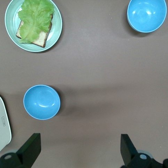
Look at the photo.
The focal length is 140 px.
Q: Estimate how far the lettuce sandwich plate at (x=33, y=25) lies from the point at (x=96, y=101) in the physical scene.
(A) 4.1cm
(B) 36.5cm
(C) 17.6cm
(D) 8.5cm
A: (B)
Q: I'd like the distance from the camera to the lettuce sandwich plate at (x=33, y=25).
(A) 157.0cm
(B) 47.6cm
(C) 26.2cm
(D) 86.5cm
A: (B)
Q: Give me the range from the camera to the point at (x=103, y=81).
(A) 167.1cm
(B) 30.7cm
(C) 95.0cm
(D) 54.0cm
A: (D)
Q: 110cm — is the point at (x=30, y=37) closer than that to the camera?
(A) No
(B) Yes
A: (B)
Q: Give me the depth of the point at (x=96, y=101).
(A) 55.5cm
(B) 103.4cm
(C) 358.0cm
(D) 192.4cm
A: (A)
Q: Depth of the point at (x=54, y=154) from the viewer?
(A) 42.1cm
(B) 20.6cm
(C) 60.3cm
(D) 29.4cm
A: (C)
